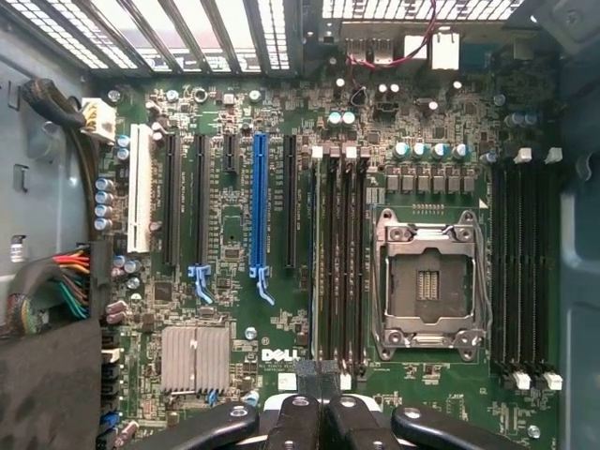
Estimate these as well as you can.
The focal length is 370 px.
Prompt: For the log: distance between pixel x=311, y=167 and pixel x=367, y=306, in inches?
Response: approximately 4.1 in

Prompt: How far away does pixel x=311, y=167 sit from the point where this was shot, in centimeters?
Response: approximately 25.6 cm

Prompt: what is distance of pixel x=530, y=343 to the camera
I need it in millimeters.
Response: approximately 250 mm

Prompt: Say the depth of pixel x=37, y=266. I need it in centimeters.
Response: approximately 19.9 cm

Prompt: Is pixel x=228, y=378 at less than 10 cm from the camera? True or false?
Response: false

